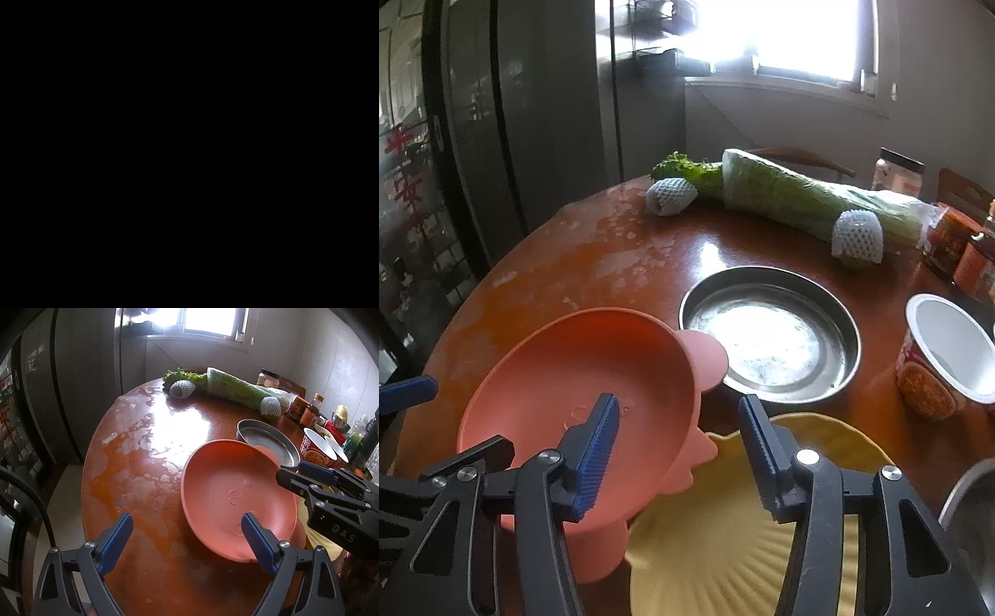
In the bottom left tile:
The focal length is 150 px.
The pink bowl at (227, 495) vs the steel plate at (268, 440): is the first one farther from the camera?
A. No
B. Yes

A. No

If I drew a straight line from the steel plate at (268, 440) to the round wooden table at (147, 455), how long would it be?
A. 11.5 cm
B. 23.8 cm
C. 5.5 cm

B. 23.8 cm

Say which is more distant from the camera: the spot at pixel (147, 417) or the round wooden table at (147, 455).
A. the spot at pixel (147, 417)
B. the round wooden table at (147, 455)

A. the spot at pixel (147, 417)

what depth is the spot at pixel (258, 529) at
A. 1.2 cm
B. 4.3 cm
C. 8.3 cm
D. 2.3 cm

C. 8.3 cm

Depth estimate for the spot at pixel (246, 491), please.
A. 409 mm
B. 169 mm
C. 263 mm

B. 169 mm

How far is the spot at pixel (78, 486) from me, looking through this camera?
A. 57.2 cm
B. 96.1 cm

B. 96.1 cm

